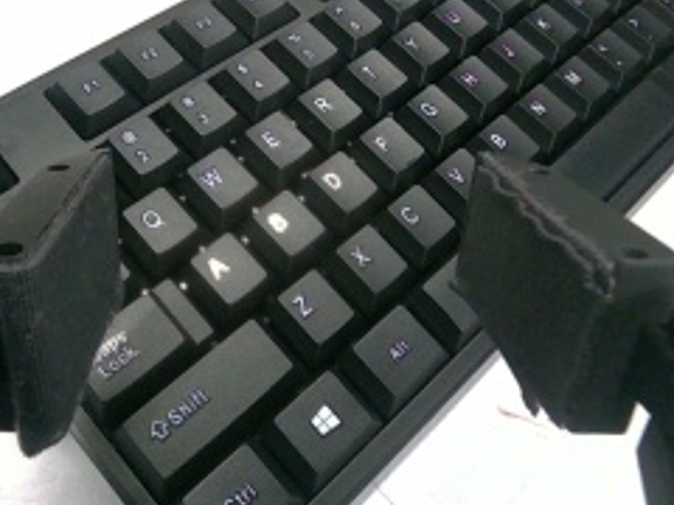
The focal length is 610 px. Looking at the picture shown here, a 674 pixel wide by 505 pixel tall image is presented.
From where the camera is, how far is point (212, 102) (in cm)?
15.3

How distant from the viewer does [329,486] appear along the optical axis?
0.125m

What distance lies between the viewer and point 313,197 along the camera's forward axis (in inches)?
5.98

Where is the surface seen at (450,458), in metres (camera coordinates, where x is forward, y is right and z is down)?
(0.150, 0.026, 0.049)

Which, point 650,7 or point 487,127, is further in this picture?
point 650,7

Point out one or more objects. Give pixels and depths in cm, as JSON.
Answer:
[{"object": "keyboard", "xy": [329, 180], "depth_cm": 15.2}]

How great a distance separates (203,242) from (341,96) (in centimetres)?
5.6

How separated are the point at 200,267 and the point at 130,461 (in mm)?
43

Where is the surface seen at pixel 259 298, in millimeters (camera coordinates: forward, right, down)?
(138, -18, 11)

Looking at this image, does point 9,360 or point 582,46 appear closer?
point 9,360

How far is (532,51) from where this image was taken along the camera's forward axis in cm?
19.0

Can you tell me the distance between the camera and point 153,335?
12.5 centimetres

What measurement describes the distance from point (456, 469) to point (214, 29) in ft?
0.424

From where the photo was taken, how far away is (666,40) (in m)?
0.210

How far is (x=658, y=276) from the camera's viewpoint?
80 mm

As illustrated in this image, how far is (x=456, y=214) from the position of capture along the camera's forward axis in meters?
0.161

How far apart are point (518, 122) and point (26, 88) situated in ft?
0.439

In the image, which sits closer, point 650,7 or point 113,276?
point 113,276
